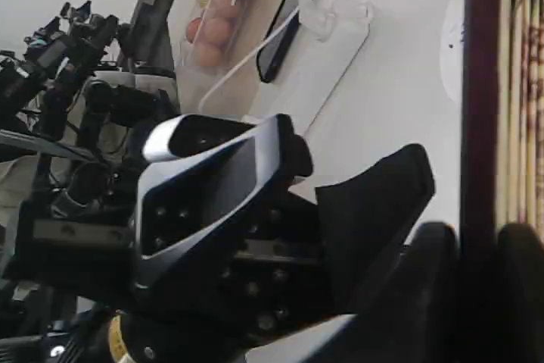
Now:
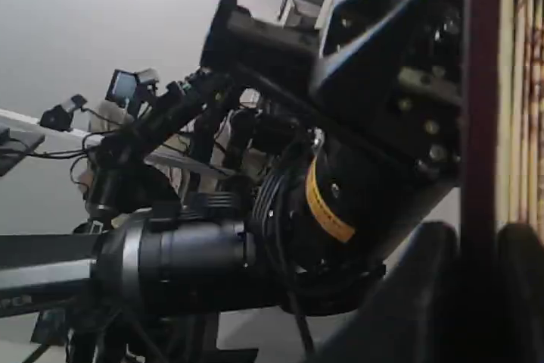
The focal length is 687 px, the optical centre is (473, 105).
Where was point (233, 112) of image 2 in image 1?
[88, 83]
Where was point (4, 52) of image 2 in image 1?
out of view
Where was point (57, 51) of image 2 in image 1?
out of view
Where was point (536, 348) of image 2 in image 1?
on the gripper
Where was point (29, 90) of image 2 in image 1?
out of view
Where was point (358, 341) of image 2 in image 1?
on the gripper
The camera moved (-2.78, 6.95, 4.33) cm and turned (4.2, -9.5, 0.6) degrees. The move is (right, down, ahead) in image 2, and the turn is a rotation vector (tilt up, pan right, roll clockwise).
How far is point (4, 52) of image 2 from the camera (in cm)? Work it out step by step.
Same point in image 1: out of view, so can't triangulate
Depth ≈ 311.5 cm
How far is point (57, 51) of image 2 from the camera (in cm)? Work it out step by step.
Same point in image 1: out of view, so can't triangulate
Depth ≈ 316.6 cm
